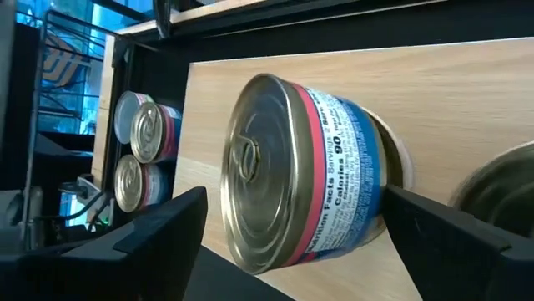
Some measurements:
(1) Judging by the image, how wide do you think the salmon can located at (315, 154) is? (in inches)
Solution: Around 3.1 in
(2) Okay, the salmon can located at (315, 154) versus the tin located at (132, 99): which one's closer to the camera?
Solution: The salmon can
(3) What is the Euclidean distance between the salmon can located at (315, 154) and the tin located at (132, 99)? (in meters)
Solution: Around 0.414 m
